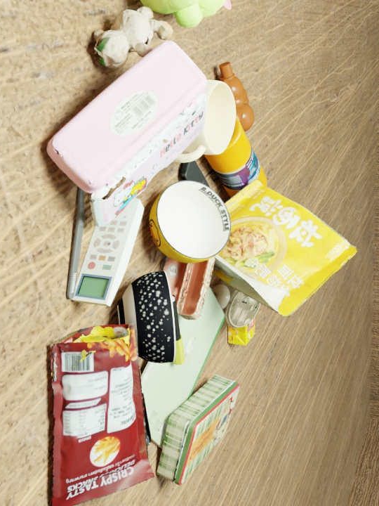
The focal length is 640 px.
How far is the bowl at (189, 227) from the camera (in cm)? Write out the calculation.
Opposite edges: (148, 220), (230, 219)
Actual size across the line of sight ≈ 11.8 cm
Size in the image = √((230 − 148)² + (220 − 219)²) = 82 px
Depth = focal length × actual size / size in the image = 640 × 11.8 / 82 = 92.1 cm
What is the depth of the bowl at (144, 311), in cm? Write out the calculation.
Opposite edges: (145, 274), (163, 363)
Actual size across the line of sight ≈ 11.8 cm
Size in the image = √((163 − 145)² + (363 − 274)²) = 91 px
Depth = focal length × actual size / size in the image = 640 × 11.8 / 91 = 83.0 cm
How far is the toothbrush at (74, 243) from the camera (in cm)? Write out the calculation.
Opposite edges: (82, 190), (71, 299)
Actual size across the line of sight ≈ 12.7 cm
Size in the image = √((82 − 71)² + (299 − 190)²) = 110 px
Depth = focal length × actual size / size in the image = 640 × 12.7 / 110 = 73.9 cm
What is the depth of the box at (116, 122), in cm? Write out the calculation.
Opposite edges: (75, 184), (201, 70)
Actual size across the line of sight ≈ 19.3 cm
Size in the image = √((201 − 75)² + (184 − 70)²) = 170 px
Depth = focal length × actual size / size in the image = 640 × 19.3 / 170 = 72.7 cm
